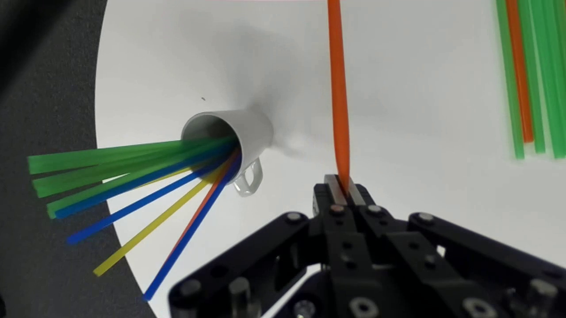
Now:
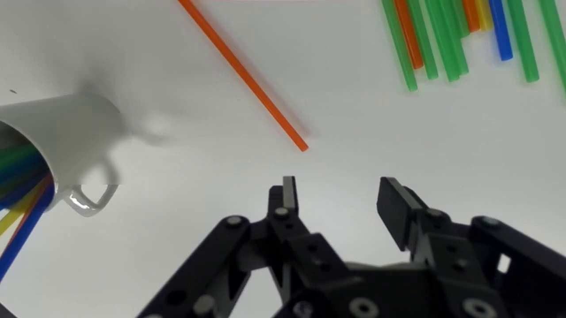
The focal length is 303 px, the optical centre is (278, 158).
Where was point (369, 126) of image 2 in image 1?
[472, 179]
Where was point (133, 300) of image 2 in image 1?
hidden
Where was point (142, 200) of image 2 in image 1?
[264, 196]
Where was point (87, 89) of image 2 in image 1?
[255, 107]
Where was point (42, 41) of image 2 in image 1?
[236, 70]
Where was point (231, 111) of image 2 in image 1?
[358, 144]
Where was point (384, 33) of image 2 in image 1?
[502, 109]
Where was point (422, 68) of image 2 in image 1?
[532, 142]
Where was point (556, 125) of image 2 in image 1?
out of view
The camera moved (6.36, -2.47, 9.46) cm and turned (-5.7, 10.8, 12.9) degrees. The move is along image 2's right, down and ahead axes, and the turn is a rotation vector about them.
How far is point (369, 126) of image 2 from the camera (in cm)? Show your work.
In image 1: (472, 179)
Lens distortion: small
Corrected for the turn = (472, 179) rotated by (5.7, -10.8, -12.9) degrees = (397, 115)
Shift in x = 397 − 369 = 28 px
Pixels from centre = 397 − 278 = 119 px
Depth = (focal length × move right − pixels from centre × move ahead) ÷ shift = (303 × 6.36 − 119 × 9.46) ÷ 28 = (1927.08 − 1125.74) ÷ 28 = 801.34 ÷ 28 = 28.6 cm
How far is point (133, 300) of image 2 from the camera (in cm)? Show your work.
In image 1: hidden, so can't triangulate
Depth ≈ 45.3 cm
